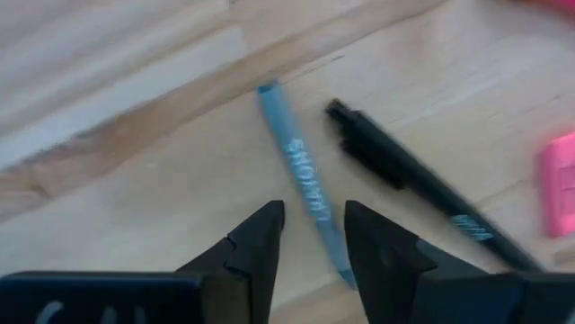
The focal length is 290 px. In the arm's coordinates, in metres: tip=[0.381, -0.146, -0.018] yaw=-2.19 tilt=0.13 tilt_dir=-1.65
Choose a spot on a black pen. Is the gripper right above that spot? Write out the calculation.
Black pen: at (370, 145)
Spot straight below the gripper: (316, 215)
Error right in the picture ≈ 0.016 m
Error up in the picture ≈ 0.029 m
Picture right, in the arm's axes = (cos(yaw), sin(yaw)) = (cos(-2.19), sin(-2.19)) = (-0.580, -0.814)
Picture up, in the arm's axes = (-sin(yaw), cos(yaw)) = (0.814, -0.580)
Move = error right × picture right + error up × picture up = 0.016 × (-0.580, -0.814) + 0.029 × (0.814, -0.580) = (0.014, -0.030) m
New position = tip + move = (0.381, -0.146) + (0.014, -0.030) = (0.395, -0.176) m
Length of the move = √(0.014² + (-0.030)²) = 0.033 m
Lined up (within 0.02 m)? 0.033 ≥ 0.02, so no
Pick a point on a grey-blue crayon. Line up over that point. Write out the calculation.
Grey-blue crayon: at (280, 117)
Spot straight below the gripper: (316, 215)
Error right in the picture ≈ -0.013 m
Error up in the picture ≈ 0.037 m
Picture right, in the arm's axes = (cos(yaw), sin(yaw)) = (cos(-2.19), sin(-2.19)) = (-0.580, -0.814)
Picture up, in the arm's axes = (-sin(yaw), cos(yaw)) = (0.814, -0.580)
Move = error right × picture right + error up × picture up = -0.013 × (-0.580, -0.814) + 0.037 × (0.814, -0.580) = (0.038, -0.011) m
New position = tip + move = (0.381, -0.146) + (0.038, -0.011) = (0.419, -0.157) m
Length of the move = √(0.038² + (-0.011)²) = 0.040 m
Lined up before the move (within 0.02 m)? 0.040 ≥ 0.02, so no
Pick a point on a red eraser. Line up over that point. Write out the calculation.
Red eraser: at (558, 157)
Spot straight below the gripper: (316, 215)
Error right in the picture ≈ 0.090 m
Error up in the picture ≈ 0.021 m
Picture right, in the arm's axes = (cos(yaw), sin(yaw)) = (cos(-2.19), sin(-2.19)) = (-0.580, -0.814)
Picture up, in the arm's axes = (-sin(yaw), cos(yaw)) = (0.814, -0.580)
Move = error right × picture right + error up × picture up = 0.090 × (-0.580, -0.814) + 0.021 × (0.814, -0.580) = (-0.035, -0.085) m
New position = tip + move = (0.381, -0.146) + (-0.035, -0.085) = (0.346, -0.231) m
Length of the move = √((-0.035)² + (-0.085)²) = 0.092 m
Lined up before the move (within 0.02 m)? 0.092 ≥ 0.02, so no
